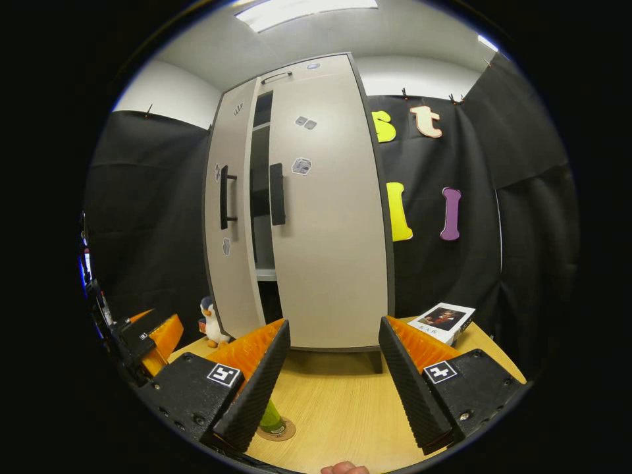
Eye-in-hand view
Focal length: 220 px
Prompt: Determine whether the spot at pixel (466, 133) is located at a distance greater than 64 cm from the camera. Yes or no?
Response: Yes.

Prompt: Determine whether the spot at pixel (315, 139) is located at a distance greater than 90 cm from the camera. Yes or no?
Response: No.

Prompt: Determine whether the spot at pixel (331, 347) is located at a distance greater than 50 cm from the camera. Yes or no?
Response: No.

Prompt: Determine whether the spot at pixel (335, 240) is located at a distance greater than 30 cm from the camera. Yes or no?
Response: Yes.

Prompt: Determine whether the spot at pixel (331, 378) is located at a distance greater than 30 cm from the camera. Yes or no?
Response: Yes.

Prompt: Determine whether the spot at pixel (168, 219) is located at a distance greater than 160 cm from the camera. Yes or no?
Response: No.

